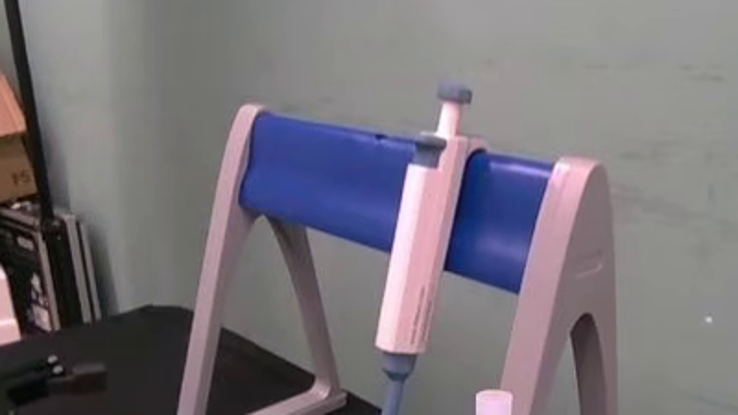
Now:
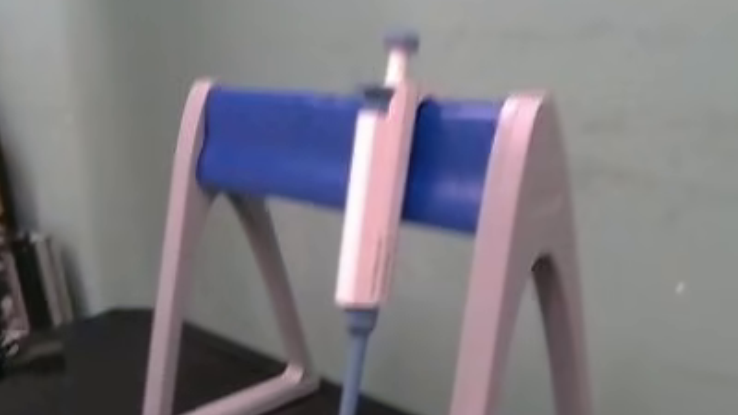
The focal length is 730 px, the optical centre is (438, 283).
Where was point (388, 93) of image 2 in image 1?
[439, 146]
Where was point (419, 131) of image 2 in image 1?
[467, 183]
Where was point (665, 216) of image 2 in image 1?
[698, 252]
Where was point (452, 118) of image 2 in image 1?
[502, 173]
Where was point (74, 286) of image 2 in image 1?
[101, 269]
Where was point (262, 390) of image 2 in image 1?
[291, 405]
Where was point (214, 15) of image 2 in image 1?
[256, 15]
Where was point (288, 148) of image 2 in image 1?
[334, 183]
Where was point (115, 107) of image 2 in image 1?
[151, 97]
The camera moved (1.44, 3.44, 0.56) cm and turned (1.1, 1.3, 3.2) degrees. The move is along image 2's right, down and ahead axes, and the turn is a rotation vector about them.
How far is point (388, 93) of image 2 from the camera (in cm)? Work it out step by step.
Match in image 1: (439, 146)
Lens distortion: small
Corrected for the turn = (439, 146) rotated by (-1.1, -1.3, -3.2) degrees = (415, 161)
Shift in y = 161 − 93 = 68 px
Pixels from centre = 161 − 283 = -122 px
Depth = (focal length × move down − pixels from centre × move ahead) / shift = (730 × 3.44 − (-122) × 0.56) / 68 = (2511.2 − (-68.32)) / 68 = 2579.52 / 68 = 37.9 cm
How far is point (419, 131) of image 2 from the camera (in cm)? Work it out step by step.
Match in image 1: (467, 183)
Lens distortion: small
Corrected for the turn = (467, 183) rotated by (-1.1, -1.3, -3.2) degrees = (445, 196)
Shift in y = 196 − 131 = 65 px
Pixels from centre = 196 − 283 = -87 px
Depth = (focal length × move down − pixels from centre × move ahead) / shift = (730 × 3.44 − (-87) × 0.56) / 65 = (2511.2 − (-48.72)) / 65 = 2559.92 / 65 = 39.4 cm
